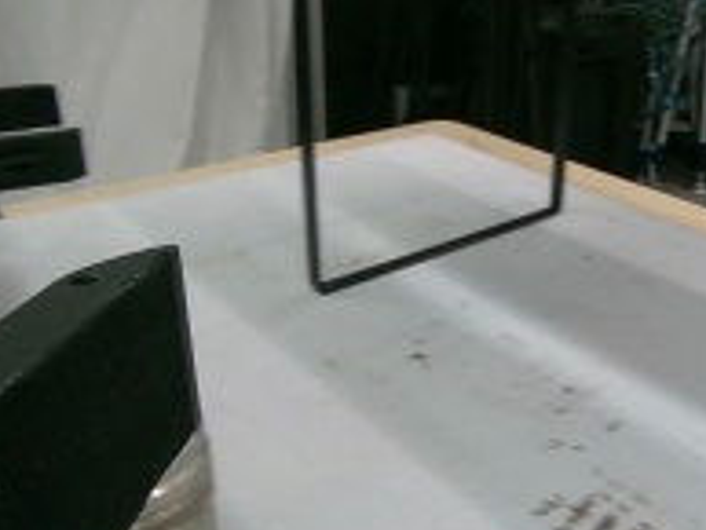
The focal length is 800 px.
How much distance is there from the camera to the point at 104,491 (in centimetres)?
8.1

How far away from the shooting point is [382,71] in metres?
2.19

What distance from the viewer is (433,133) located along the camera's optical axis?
0.79m

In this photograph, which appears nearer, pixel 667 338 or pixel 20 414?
pixel 20 414

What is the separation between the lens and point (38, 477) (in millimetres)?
71

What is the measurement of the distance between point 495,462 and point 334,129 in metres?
1.93

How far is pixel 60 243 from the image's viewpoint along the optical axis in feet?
1.77

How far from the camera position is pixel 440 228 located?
0.54 meters

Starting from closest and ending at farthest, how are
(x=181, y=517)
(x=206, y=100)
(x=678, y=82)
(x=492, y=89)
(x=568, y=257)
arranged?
(x=181, y=517) → (x=568, y=257) → (x=492, y=89) → (x=206, y=100) → (x=678, y=82)

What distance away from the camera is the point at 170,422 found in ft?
0.31

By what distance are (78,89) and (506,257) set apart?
1498 mm

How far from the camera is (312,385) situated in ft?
1.24

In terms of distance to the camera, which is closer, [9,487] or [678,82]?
[9,487]

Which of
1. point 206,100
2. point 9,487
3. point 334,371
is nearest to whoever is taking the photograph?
point 9,487

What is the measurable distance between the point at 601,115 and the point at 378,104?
24.55 inches

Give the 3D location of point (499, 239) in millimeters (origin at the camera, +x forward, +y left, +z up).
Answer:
(517, -97, 17)

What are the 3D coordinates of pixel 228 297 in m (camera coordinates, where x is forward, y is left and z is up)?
(0.461, 0.066, -0.018)

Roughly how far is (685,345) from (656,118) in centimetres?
212.6

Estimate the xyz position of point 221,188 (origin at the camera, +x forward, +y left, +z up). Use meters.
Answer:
(0.615, 0.094, 0.058)

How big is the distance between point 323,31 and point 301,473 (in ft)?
6.14

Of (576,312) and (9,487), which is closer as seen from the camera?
(9,487)

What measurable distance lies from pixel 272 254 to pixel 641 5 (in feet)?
6.44

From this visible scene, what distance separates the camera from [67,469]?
76mm
